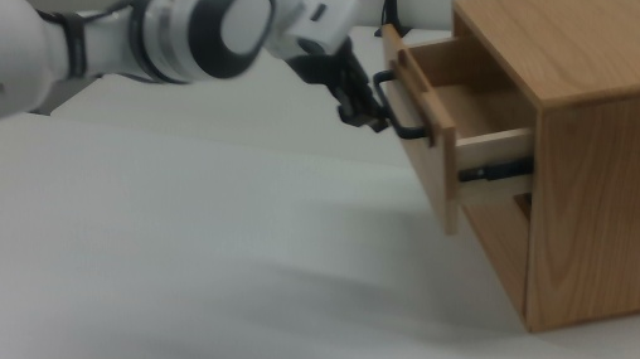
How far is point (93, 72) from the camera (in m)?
0.772
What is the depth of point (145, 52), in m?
0.770
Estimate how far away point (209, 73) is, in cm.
73.9
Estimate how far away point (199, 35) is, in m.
0.714
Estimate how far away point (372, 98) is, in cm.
95.2
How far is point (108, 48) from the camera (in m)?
0.775
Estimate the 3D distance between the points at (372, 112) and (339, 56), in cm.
9.0
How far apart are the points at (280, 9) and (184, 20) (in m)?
0.119
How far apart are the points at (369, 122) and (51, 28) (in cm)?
40.1
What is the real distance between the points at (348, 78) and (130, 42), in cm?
25.7
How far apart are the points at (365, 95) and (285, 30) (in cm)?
15.6
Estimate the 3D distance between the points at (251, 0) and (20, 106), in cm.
24.6
